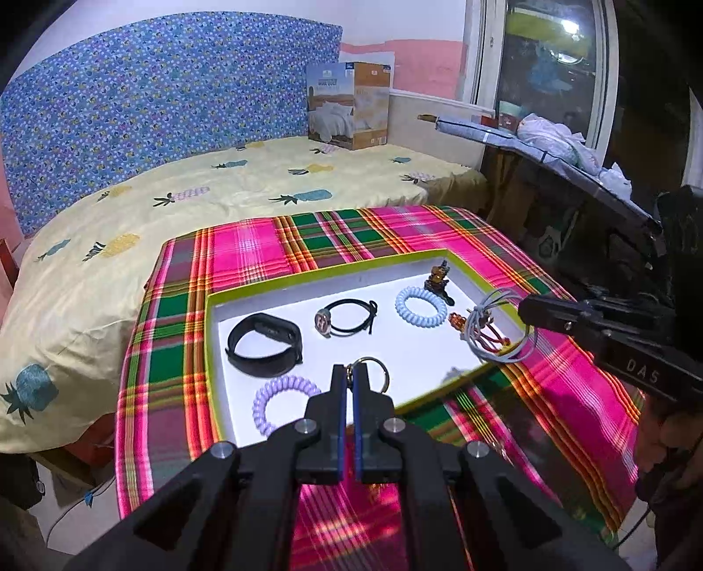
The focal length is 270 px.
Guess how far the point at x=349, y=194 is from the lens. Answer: 0.720 m
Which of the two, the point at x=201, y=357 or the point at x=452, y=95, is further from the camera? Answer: the point at x=452, y=95
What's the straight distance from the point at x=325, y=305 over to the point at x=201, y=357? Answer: 0.131 m
